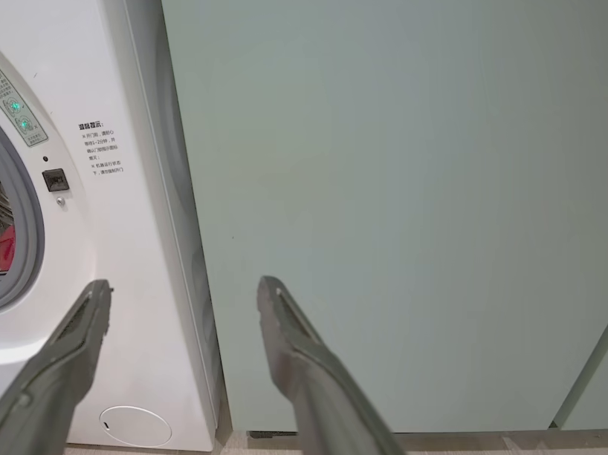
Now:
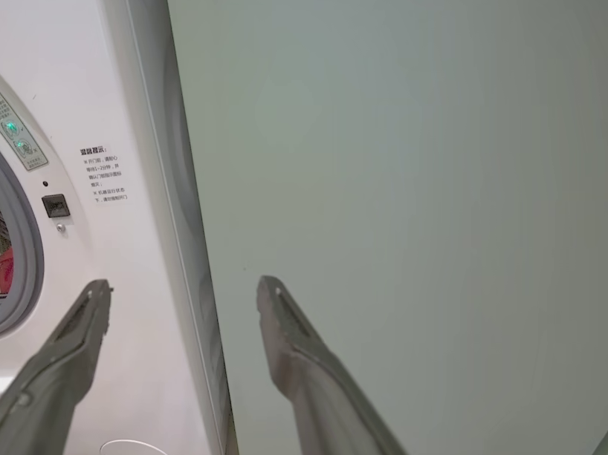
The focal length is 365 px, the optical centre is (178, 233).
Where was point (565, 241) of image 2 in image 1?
[525, 206]
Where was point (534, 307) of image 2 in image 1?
[499, 269]
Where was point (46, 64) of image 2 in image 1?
[46, 43]
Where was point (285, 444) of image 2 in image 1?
[274, 409]
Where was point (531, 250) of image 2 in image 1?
[495, 214]
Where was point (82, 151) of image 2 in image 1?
[80, 126]
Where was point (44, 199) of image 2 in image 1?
[45, 173]
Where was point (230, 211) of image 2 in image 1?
[218, 181]
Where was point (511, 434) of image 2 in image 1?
[483, 391]
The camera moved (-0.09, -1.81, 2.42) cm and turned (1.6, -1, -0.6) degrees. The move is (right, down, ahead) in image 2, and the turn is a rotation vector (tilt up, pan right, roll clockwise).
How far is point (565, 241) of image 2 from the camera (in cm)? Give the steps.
Match in image 1: (525, 206)
Lens distortion: too large to triangulate
Depth by eye ~ 27.0 cm
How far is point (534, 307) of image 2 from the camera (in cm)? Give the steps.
Match in image 1: (499, 269)
Lens distortion: too large to triangulate
Depth by eye ~ 30.3 cm
